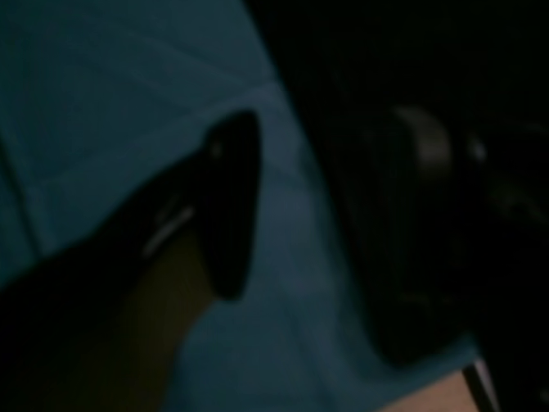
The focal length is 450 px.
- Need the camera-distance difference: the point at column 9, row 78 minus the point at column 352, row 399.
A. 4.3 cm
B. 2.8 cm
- A
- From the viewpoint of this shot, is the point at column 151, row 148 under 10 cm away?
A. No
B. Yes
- A
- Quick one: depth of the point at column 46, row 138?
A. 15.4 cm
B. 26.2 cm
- B
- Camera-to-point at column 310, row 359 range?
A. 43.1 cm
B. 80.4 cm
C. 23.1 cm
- C
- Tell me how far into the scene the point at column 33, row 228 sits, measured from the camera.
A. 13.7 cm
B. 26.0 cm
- B
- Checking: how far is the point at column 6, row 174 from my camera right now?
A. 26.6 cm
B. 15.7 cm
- A
